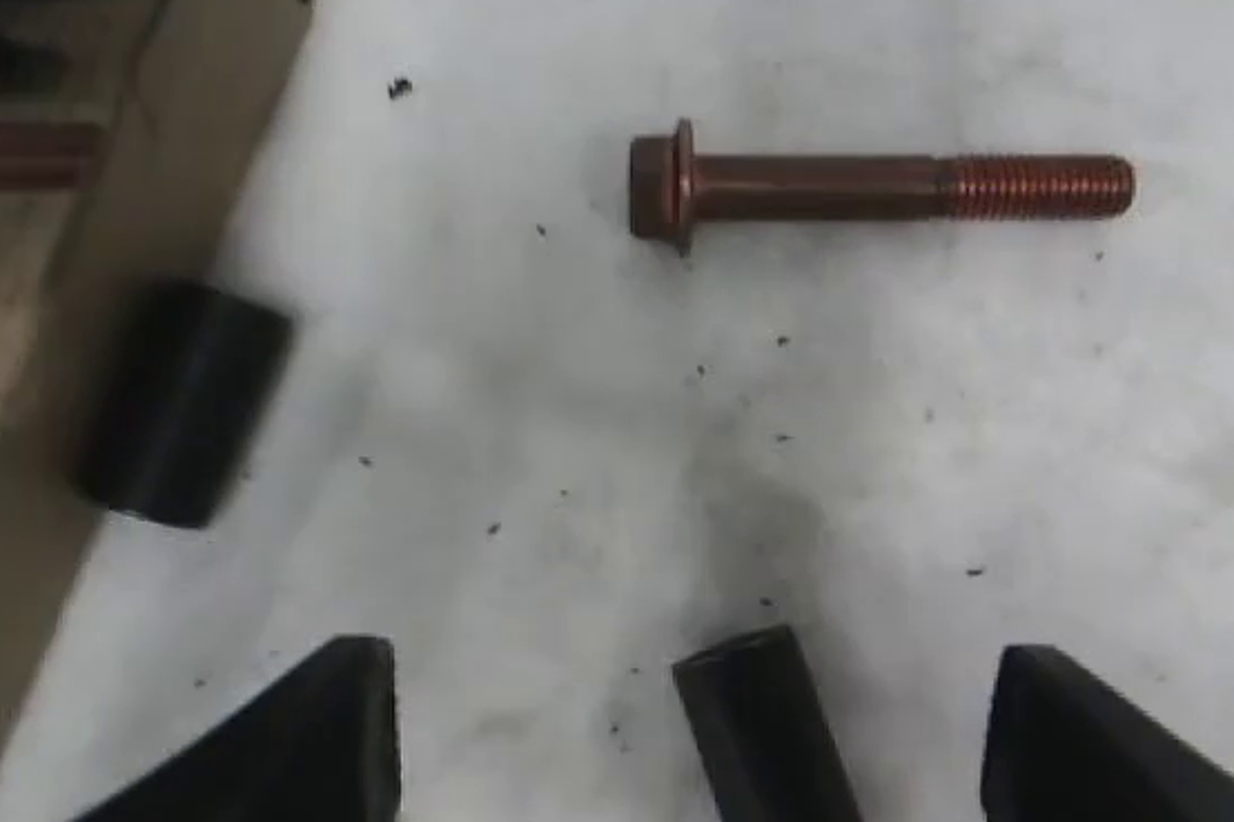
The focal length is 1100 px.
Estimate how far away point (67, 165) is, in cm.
17.4
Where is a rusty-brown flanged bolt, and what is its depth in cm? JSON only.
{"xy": [682, 188], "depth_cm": 16.2}
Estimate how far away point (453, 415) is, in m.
0.171
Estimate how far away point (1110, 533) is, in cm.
16.2
